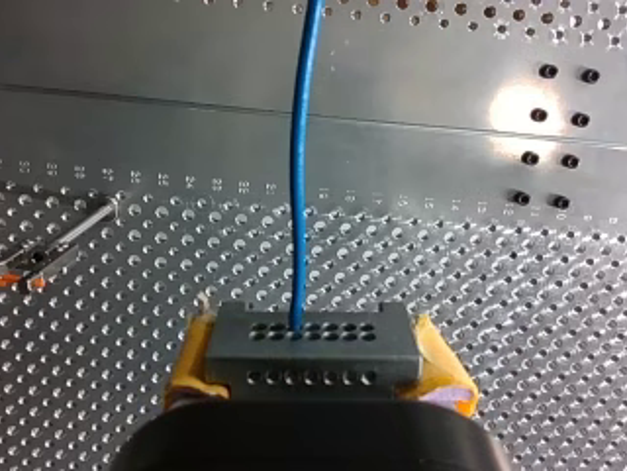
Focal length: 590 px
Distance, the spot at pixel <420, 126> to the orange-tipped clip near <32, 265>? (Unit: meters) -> 0.27
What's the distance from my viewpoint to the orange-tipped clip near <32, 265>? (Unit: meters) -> 0.30
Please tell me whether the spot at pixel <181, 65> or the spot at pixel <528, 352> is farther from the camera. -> spot at pixel <528, 352>
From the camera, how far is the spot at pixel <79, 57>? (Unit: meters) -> 0.41
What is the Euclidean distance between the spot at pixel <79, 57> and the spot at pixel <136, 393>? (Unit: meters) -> 0.26
